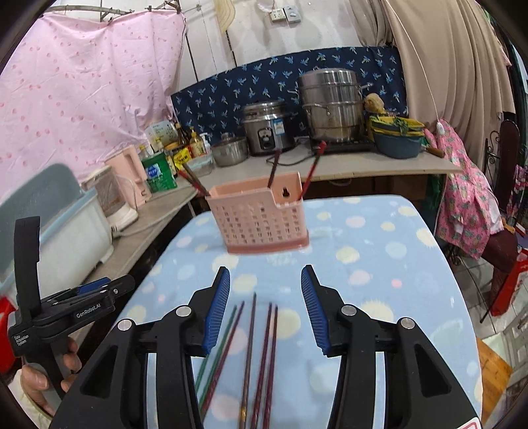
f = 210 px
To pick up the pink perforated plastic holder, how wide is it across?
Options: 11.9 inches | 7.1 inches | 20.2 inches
7.1 inches
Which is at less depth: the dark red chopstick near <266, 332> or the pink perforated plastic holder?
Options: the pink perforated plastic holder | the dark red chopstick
the dark red chopstick
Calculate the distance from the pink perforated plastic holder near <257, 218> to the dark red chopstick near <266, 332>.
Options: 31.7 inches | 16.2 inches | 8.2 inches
8.2 inches
